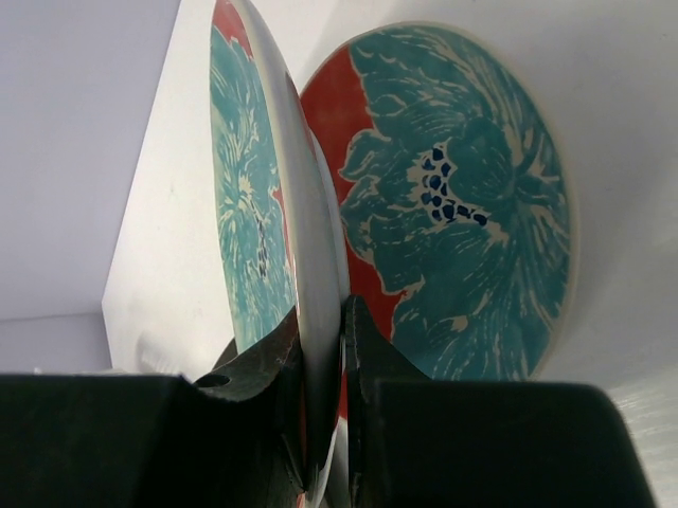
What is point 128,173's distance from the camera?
2.225 feet

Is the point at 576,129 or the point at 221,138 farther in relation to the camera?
the point at 221,138

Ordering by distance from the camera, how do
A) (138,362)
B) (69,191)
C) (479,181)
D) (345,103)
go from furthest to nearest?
(138,362) > (69,191) > (345,103) > (479,181)

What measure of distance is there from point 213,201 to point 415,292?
293mm

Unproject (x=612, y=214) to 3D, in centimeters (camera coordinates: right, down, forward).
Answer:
(9.7, -1.4, 15.1)

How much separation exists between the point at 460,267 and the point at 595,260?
0.057m

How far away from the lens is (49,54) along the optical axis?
485 mm

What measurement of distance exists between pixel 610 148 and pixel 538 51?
0.052m

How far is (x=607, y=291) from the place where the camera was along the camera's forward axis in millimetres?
154

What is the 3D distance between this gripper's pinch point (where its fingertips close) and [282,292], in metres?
0.082

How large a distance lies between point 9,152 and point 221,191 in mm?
502

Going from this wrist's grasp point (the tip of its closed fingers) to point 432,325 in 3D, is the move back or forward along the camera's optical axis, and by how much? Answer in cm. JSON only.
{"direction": "forward", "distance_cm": 5.9}

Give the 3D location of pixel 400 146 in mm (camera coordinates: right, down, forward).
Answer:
(28, -55, 218)

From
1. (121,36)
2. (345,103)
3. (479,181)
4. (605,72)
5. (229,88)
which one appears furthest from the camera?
(121,36)

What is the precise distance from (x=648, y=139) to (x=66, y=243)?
88.1cm

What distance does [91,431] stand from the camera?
0.031m

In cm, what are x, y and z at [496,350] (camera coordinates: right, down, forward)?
(6.2, 4.2, 17.3)

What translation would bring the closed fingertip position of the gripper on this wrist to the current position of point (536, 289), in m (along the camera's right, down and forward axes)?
(0.077, -0.004, 0.008)

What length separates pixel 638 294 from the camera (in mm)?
146

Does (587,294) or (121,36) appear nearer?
(587,294)

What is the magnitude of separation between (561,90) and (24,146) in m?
0.674

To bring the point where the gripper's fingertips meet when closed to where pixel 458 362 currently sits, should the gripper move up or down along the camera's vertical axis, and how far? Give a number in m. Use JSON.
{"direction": "down", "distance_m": 0.032}

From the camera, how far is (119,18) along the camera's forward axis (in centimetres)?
48.1

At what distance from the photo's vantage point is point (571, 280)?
143 mm

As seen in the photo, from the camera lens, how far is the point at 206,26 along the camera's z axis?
43.8 cm

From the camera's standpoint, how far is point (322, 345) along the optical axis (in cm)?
10.5
